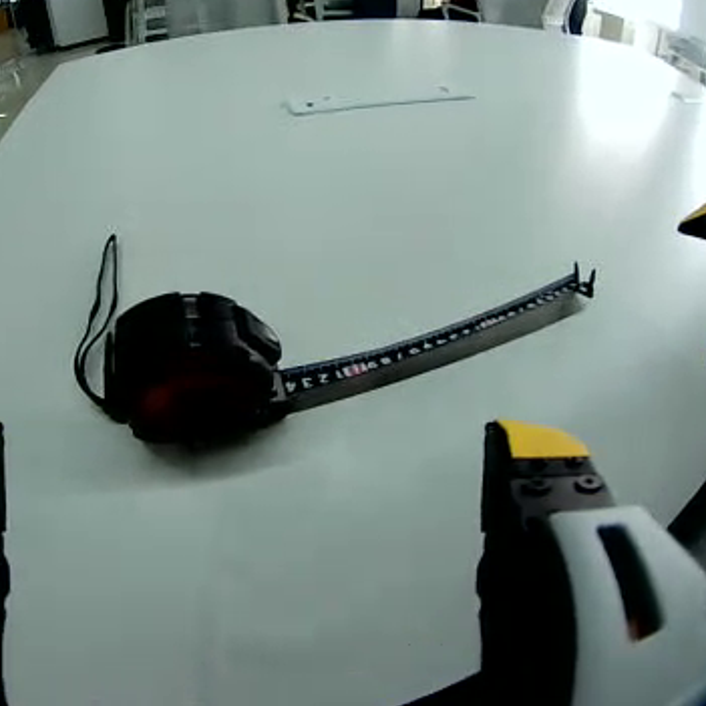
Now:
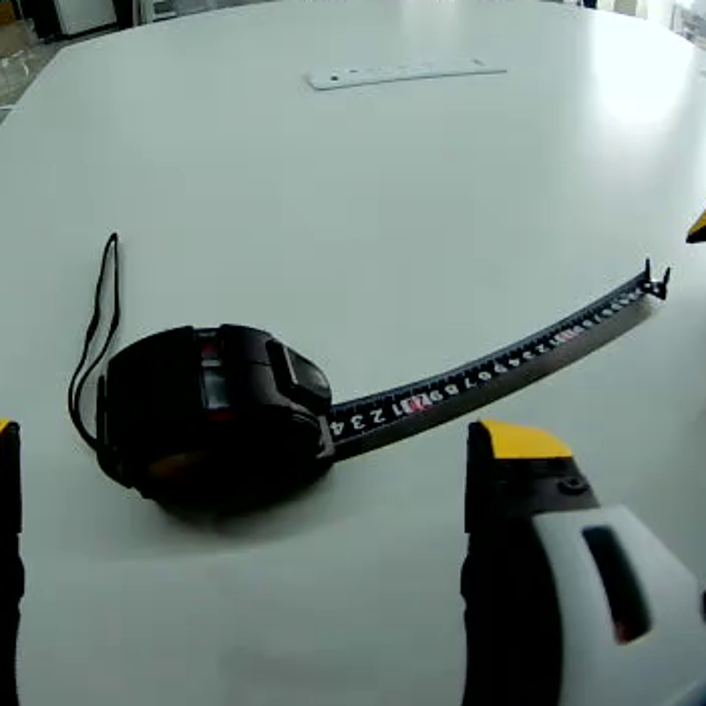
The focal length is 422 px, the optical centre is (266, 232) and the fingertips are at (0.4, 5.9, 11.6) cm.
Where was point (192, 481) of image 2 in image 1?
[175, 414]
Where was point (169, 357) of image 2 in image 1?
[162, 314]
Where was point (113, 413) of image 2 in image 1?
[122, 353]
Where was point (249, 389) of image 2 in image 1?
[218, 335]
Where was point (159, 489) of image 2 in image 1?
[147, 427]
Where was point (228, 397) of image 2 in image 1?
[202, 340]
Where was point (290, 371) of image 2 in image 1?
[248, 325]
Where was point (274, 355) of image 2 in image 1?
[237, 314]
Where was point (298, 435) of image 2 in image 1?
[255, 378]
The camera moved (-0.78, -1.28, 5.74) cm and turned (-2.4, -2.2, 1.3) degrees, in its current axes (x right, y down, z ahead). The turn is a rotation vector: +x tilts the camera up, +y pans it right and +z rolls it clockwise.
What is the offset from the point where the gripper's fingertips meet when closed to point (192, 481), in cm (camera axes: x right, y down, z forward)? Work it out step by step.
In image 1: (175, 414)
Lens distortion: too large to triangulate
Depth ≈ 14.4 cm
Right of the camera ≈ -2.9 cm
Down from the camera ≈ 9.9 cm
Offset = (right, down, depth) − fingertips = (-2.9, 9.9, 14.4) − (0.4, 5.9, 11.6) = (-3.3, 4.0, 2.8) cm
Between the fingers? no
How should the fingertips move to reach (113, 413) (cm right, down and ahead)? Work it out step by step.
In image 1: (122, 353)
Lens distortion: too large to triangulate
Depth ≈ 13.5 cm
Right of the camera ≈ -5.5 cm
Down from the camera ≈ 6.5 cm
Offset = (right, down, depth) − fingertips = (-5.5, 6.5, 13.5) − (0.4, 5.9, 11.6) = (-5.9, 0.6, 1.9) cm
Between the fingers? no
